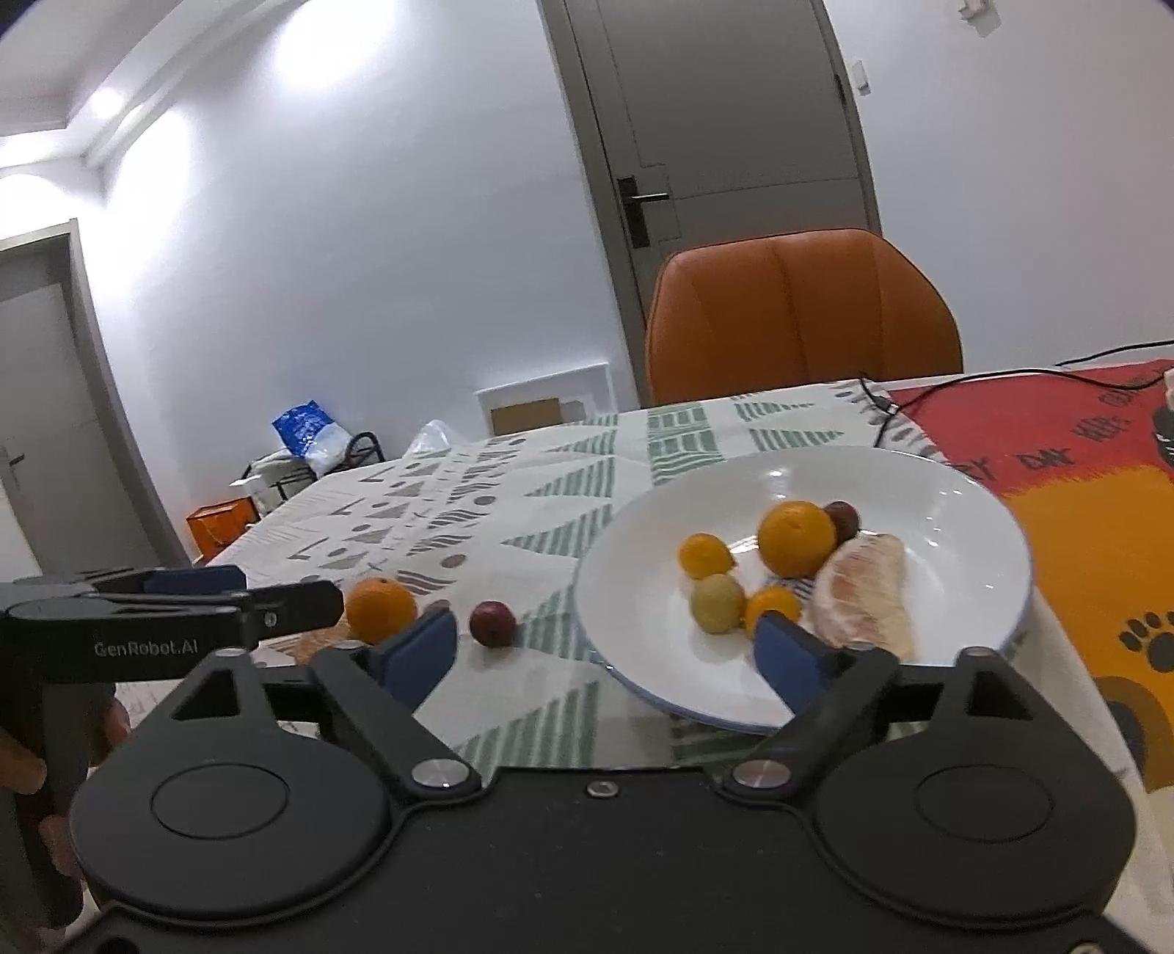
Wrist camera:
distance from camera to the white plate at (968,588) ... 192 mm
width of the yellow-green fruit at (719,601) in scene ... 24 mm
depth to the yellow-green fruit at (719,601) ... 229 mm
